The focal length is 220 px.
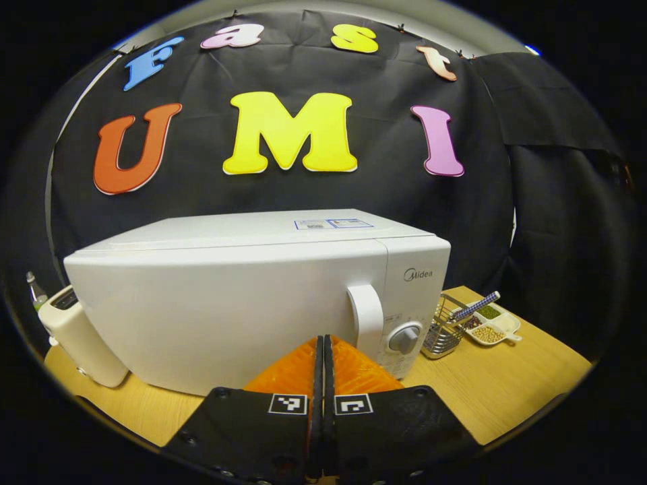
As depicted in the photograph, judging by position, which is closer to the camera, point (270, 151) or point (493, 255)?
point (270, 151)

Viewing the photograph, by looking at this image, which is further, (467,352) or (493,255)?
(493,255)

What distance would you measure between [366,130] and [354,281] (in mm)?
544

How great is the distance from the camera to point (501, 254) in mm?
663

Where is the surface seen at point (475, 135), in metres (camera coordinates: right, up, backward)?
(0.563, 0.458, -0.557)

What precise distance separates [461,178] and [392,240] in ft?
2.045

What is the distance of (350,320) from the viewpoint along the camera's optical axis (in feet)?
0.540

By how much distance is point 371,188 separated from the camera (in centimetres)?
54.5

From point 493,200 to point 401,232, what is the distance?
0.724m

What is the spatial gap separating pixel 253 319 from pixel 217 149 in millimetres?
489

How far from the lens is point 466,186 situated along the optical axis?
587mm

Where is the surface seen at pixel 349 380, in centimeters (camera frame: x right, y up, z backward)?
(1.2, -7.7, -8.5)

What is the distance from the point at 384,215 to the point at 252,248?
476mm

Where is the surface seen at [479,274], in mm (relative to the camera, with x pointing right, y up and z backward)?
(602, -139, -664)

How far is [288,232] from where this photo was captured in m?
0.200

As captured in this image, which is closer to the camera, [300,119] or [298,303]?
[298,303]

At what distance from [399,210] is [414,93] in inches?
19.10

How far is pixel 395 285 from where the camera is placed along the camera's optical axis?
0.546 feet

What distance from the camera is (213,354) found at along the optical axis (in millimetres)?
149

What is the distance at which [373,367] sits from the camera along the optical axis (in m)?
0.096

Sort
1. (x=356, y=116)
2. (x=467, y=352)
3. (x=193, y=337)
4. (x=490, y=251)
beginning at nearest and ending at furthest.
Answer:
(x=193, y=337)
(x=467, y=352)
(x=356, y=116)
(x=490, y=251)

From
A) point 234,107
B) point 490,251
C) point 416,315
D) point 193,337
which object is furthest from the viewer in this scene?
point 490,251

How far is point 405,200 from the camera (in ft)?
1.848
